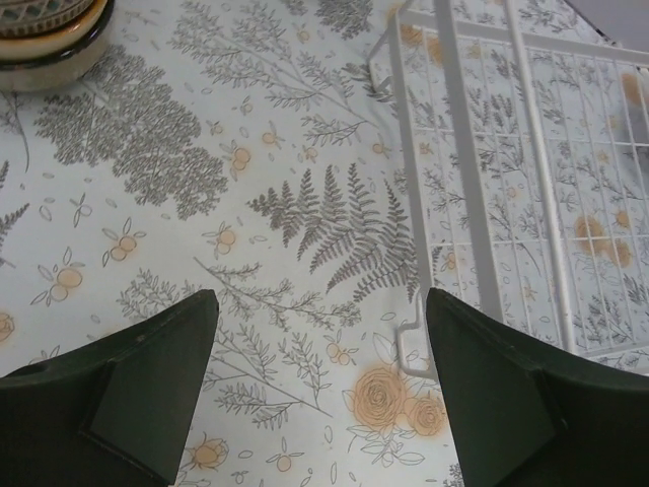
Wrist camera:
As seen in the photo, from the gripper the tan bowl at 25,48 is off to the left.
Horizontal side of the patterned bowl at 23,17 where the fingertips appear: right
